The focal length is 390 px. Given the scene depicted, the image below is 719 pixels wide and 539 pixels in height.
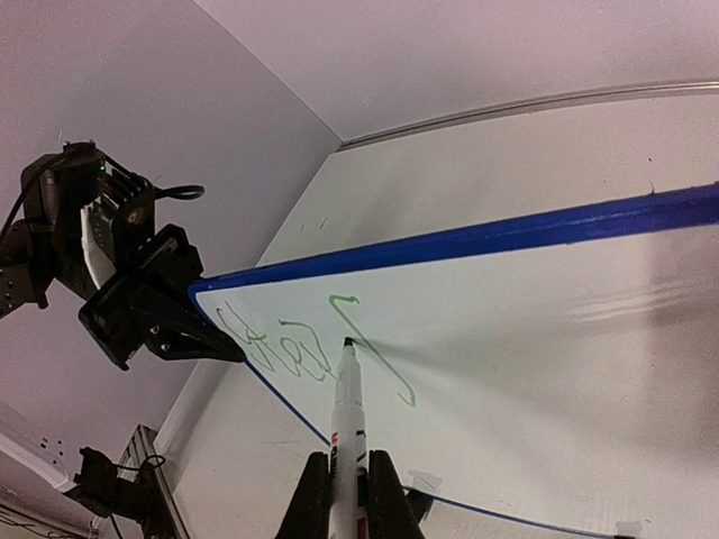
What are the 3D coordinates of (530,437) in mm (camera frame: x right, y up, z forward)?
(68, -63, 127)

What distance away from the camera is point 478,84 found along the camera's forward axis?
52.1 cm

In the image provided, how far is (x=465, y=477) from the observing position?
18.6 cm

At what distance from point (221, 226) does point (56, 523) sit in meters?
0.734

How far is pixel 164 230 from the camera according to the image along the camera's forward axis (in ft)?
0.855

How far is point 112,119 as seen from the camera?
1.877 feet

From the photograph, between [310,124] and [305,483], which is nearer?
[305,483]

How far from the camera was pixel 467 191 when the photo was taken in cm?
44.7

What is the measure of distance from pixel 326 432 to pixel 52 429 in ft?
2.123

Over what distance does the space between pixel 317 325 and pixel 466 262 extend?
78mm

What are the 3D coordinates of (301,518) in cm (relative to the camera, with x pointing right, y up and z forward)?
(-1.0, -4.8, 6.5)

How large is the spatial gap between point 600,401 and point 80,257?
1.080 ft

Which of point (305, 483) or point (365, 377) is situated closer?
point (305, 483)

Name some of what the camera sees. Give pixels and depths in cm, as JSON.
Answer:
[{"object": "white marker", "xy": [346, 416], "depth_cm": 10.6}]

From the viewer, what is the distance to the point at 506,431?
0.440ft

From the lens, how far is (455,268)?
0.091m

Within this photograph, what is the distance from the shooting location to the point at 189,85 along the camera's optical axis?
64.8 cm

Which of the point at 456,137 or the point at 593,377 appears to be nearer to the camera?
the point at 593,377
